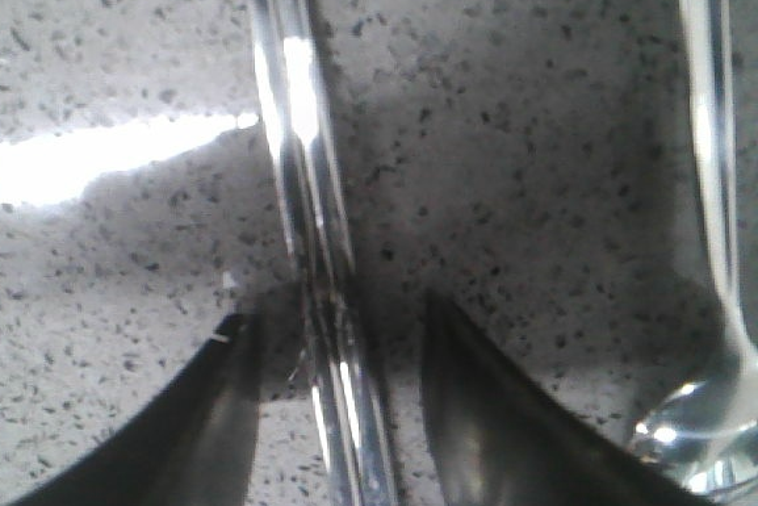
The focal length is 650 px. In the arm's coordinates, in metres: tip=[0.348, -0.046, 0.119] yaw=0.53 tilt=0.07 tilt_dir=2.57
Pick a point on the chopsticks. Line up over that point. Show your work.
Chopsticks: at (313, 213)
Going straight down, the gripper lands at: (350, 337)
Offset right in the picture ≈ -0.006 m
Offset up in the picture ≈ 0.025 m
Picture right, in the arm's axes = (cos(yaw), sin(yaw)) = (cos(0.53), sin(0.53)) = (0.863, 0.506)
Picture up, in the arm's axes = (-sin(yaw), cos(yaw)) = (-0.506, 0.863)
Move = offset right × picture right + offset up × picture up = -0.006 × (0.863, 0.506) + 0.025 × (-0.506, 0.863) = (-0.018, 0.019) m
Target = tip + move = (0.348, -0.046) + (-0.018, 0.019) = (0.330, -0.027) m
Length of the move = √((-0.018)² + 0.019²) = 0.026 m
Lined up before the move (within 0.02 m)? 0.026 ≥ 0.02, so no
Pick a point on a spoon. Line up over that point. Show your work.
Spoon: at (712, 213)
Going straight down, the gripper lands at: (350, 337)
Offset right in the picture ≈ 0.065 m
Offset up in the picture ≈ 0.023 m
Picture right, in the arm's axes = (cos(yaw), sin(yaw)) = (cos(0.53), sin(0.53)) = (0.863, 0.506)
Picture up, in the arm's axes = (-sin(yaw), cos(yaw)) = (-0.506, 0.863)
Move = offset right × picture right + offset up × picture up = 0.065 × (0.863, 0.506) + 0.023 × (-0.506, 0.863) = (0.044, 0.053) m
Target = tip + move = (0.348, -0.046) + (0.044, 0.053) = (0.392, 0.007) m
Length of the move = √(0.044² + 0.053²) = 0.069 m
Lined up before the move (within 0.02 m)? 0.069 ≥ 0.02, so no
